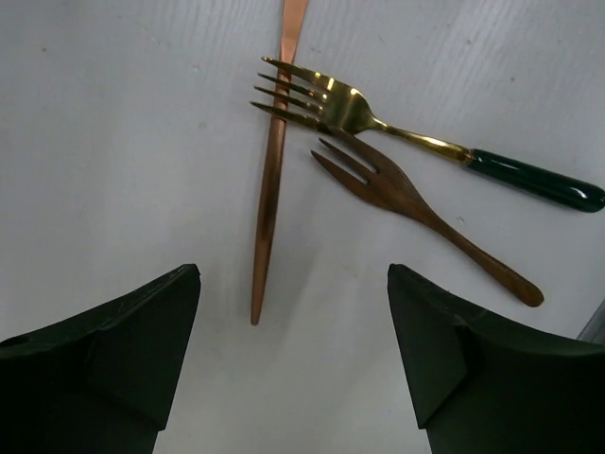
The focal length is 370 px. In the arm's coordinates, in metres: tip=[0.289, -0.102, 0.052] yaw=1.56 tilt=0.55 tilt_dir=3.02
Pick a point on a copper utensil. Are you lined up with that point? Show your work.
Copper utensil: at (388, 188)
Where the gripper would land: (287, 235)
Gap right in the image ≈ 0.051 m
Gap up in the image ≈ 0.024 m
Image right, in the arm's axes = (cos(yaw), sin(yaw)) = (cos(1.56), sin(1.56)) = (0.011, 1.000)
Image up, in the arm's axes = (-sin(yaw), cos(yaw)) = (-1.000, 0.011)
Move = gap right × image right + gap up × image up = 0.051 × (0.011, 1.000) + 0.024 × (-1.000, 0.011) = (-0.023, 0.051) m
New position = tip + move = (0.289, -0.102) + (-0.023, 0.051) = (0.266, -0.051) m
Distance to move = √((-0.023)² + 0.051²) = 0.056 m
Lined up (within 0.02 m)? 0.056 ≥ 0.02, so no
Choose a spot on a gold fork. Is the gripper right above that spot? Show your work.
Gold fork: at (337, 104)
Where the gripper would land: (287, 235)
Gap right in the image ≈ 0.023 m
Gap up in the image ≈ 0.063 m
Image right, in the arm's axes = (cos(yaw), sin(yaw)) = (cos(1.56), sin(1.56)) = (0.011, 1.000)
Image up, in the arm's axes = (-sin(yaw), cos(yaw)) = (-1.000, 0.011)
Move = gap right × image right + gap up × image up = 0.023 × (0.011, 1.000) + 0.063 × (-1.000, 0.011) = (-0.063, 0.024) m
New position = tip + move = (0.289, -0.102) + (-0.063, 0.024) = (0.226, -0.078) m
Distance to move = √((-0.063)² + 0.024²) = 0.067 m
Lined up (within 0.02 m)? 0.067 ≥ 0.02, so no
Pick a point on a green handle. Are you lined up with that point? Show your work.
Green handle: at (572, 193)
Where the gripper would land: (287, 235)
Gap right in the image ≈ 0.148 m
Gap up in the image ≈ 0.020 m
Image right, in the arm's axes = (cos(yaw), sin(yaw)) = (cos(1.56), sin(1.56)) = (0.011, 1.000)
Image up, in the arm's axes = (-sin(yaw), cos(yaw)) = (-1.000, 0.011)
Move = gap right × image right + gap up × image up = 0.148 × (0.011, 1.000) + 0.020 × (-1.000, 0.011) = (-0.018, 0.148) m
New position = tip + move = (0.289, -0.102) + (-0.018, 0.148) = (0.271, 0.046) m
Distance to move = √((-0.018)² + 0.148²) = 0.149 m
Lined up (within 0.02 m)? 0.149 ≥ 0.02, so no
